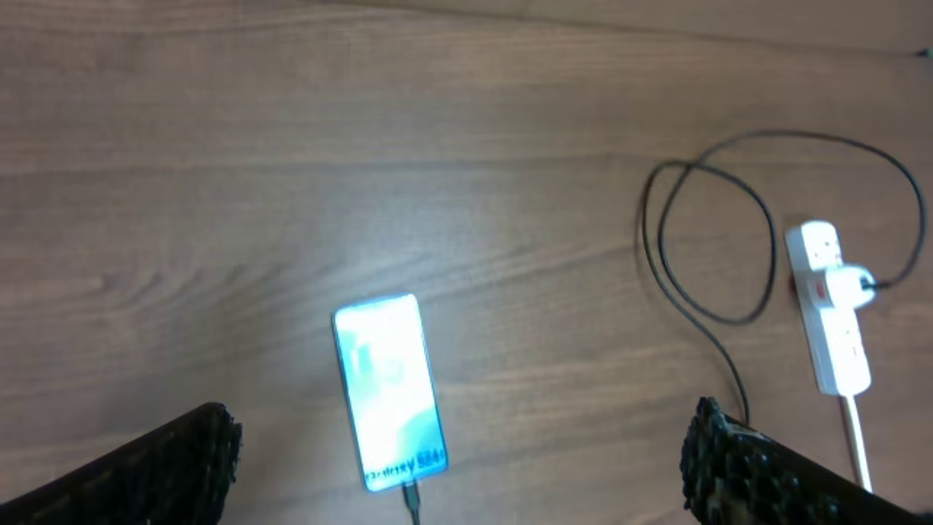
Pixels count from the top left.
the phone near x=376, y=325 width estimate	7.4 cm.
real length of the phone near x=376, y=325	15.9 cm.
the phone near x=376, y=325 depth	42.0 cm.
